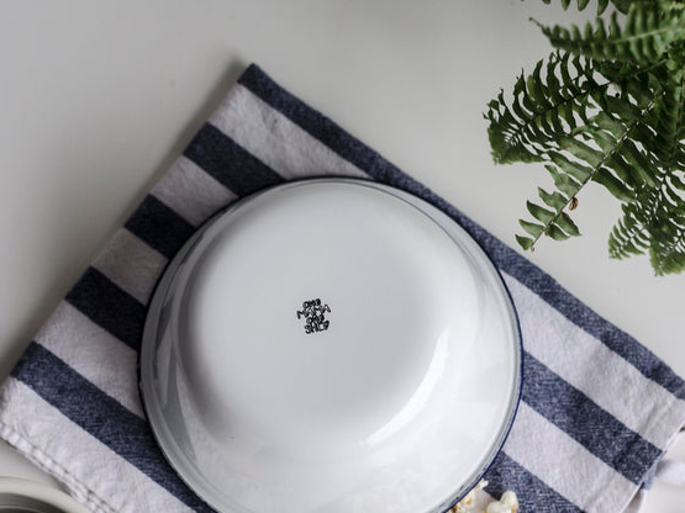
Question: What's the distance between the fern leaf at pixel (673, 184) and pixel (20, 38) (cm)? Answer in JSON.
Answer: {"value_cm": 45.0}

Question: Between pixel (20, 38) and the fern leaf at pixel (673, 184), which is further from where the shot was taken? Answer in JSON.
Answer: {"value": "pixel (20, 38)"}

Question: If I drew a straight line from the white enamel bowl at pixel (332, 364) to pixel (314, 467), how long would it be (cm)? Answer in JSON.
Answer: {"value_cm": 5.9}

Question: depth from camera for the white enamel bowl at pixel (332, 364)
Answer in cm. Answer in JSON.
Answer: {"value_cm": 73.1}

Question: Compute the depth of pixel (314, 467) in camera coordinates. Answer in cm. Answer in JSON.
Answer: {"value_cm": 72.6}

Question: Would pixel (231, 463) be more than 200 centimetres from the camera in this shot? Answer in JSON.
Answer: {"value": false}

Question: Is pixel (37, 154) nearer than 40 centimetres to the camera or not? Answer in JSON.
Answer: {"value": false}

